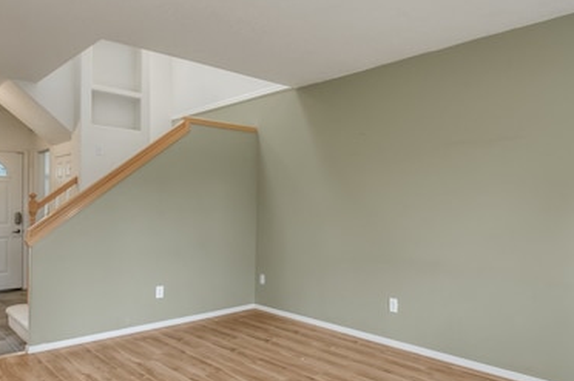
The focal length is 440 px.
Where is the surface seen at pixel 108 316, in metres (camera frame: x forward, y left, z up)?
(4.19, 1.63, -1.17)

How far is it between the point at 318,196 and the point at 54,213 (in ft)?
7.92

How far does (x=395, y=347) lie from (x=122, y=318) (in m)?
2.55

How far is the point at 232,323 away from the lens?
4652 mm

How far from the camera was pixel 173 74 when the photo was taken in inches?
270

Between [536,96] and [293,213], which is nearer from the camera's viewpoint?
[536,96]

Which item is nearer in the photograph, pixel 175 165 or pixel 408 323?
pixel 408 323

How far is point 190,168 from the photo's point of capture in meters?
4.80

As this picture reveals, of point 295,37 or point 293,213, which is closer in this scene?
point 295,37

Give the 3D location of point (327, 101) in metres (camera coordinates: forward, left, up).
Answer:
(4.52, -0.43, 0.91)

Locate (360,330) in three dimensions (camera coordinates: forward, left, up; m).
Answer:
(4.13, -0.70, -1.33)

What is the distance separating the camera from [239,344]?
3.94 meters

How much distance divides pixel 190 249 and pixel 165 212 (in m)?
0.48

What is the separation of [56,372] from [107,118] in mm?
3935

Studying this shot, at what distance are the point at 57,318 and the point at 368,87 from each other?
342 cm

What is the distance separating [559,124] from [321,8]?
1774 mm

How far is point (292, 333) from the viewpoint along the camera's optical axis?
4.26 m

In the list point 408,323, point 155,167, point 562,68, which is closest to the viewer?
point 562,68

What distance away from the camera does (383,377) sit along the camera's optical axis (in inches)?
126

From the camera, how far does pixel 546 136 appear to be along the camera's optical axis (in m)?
2.96

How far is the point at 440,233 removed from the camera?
354cm

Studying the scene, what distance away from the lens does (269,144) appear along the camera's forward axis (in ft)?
17.0

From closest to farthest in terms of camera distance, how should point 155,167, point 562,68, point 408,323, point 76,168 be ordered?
point 562,68 → point 408,323 → point 155,167 → point 76,168
